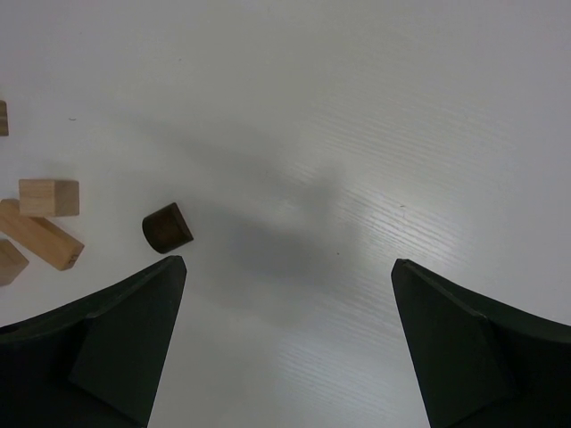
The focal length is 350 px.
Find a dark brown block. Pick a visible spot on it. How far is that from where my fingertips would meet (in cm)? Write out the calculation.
Where the fingertips would meet: pixel (285, 269), depth ~ 14.9 cm
Dark brown block: pixel (165, 229), depth ~ 28.1 cm
Ahead = object depth - fingertip depth = 28.1 - 14.9 = 13.2 cm
Right of the fingertips ~ -9.9 cm
Down from the fingertips ~ -1.3 cm
Total distance = sqrt(ahead**2 + right**2 + down**2) = sqrt(13.2**2 + (-9.9)**2 + (-1.3)**2) = 16.6 cm
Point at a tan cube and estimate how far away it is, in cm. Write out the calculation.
Pixel: (45, 198)
Opposite edges: (49, 179), (49, 216)
Size in the image = 216 - 179 = 37 px
True size ~ 2.9 cm
Distance from the camera = focal length * true size / size in the image = 350 * 2.9 / 37 = 27.4 cm
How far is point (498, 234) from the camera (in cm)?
27.5
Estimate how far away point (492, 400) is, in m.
0.077
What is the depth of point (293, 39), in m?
0.278
